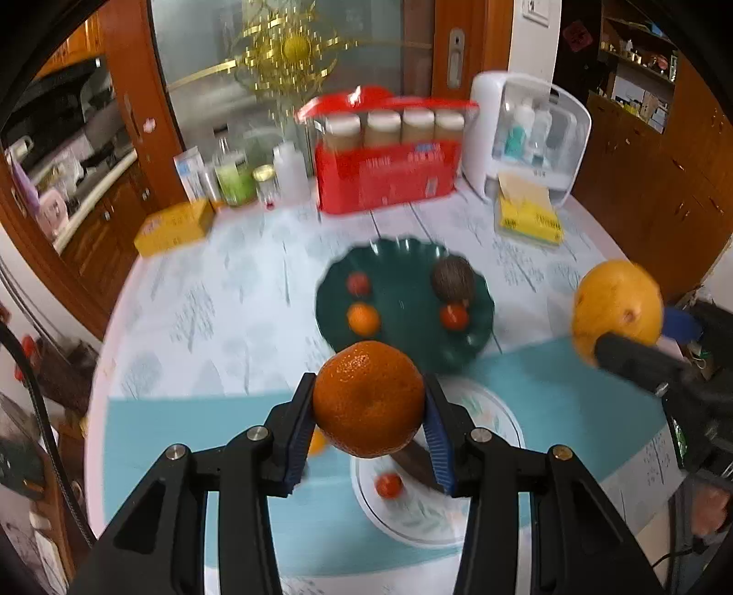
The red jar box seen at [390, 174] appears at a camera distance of 45.5 centimetres.
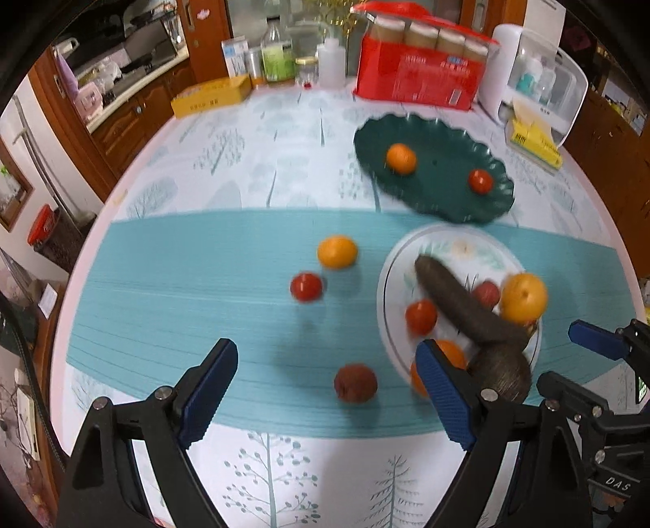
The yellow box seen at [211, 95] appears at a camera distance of 40.6 centimetres.
